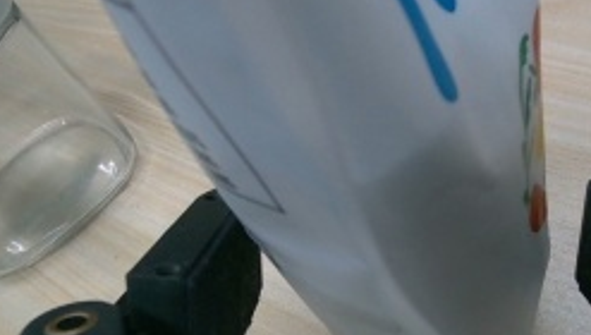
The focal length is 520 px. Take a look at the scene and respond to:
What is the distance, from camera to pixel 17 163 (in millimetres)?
177

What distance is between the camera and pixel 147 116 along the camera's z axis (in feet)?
0.763

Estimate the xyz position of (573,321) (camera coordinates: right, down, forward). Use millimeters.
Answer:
(66, 37, 115)

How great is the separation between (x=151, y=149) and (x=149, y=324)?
15.5 centimetres

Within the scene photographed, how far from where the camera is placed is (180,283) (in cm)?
6.7

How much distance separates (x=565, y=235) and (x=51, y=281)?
6.48 inches

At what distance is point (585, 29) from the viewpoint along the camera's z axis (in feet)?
0.568

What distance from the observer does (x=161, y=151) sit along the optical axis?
213 millimetres

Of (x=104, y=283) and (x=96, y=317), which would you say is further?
(x=104, y=283)

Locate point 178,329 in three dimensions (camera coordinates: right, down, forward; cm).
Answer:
(-1.4, 2.0, 6.8)

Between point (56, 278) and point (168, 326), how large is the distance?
0.137m

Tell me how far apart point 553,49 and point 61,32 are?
265mm

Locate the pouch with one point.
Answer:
[348,75]

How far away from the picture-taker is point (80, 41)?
0.985 feet

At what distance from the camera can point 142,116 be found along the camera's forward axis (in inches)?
9.21

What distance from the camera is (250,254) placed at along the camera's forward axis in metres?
0.091

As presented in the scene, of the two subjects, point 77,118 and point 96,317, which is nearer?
point 96,317
